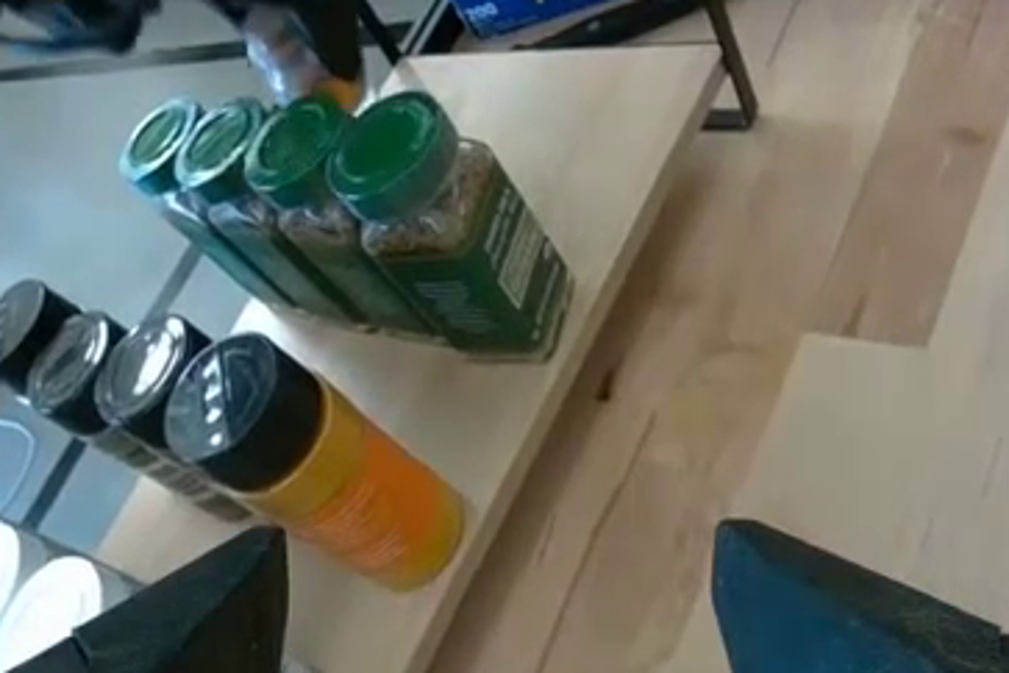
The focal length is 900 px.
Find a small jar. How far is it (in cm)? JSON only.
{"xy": [209, 168], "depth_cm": 34.3}
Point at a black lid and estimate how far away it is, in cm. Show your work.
Position in the image: (245, 404)
Endpoints: (211, 474), (282, 350)
Apparent span = √((282 - 211)² + (474 - 350)²) = 143 px
True span ≈ 4.1 cm
Depth = focal length × true span / apparent span = 900 × 4.1 / 143 = 25.8 cm
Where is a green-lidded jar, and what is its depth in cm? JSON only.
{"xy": [454, 240], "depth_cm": 29.7}
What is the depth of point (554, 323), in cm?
34.6
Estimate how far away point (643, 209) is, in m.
0.36
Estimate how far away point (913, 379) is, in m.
0.32
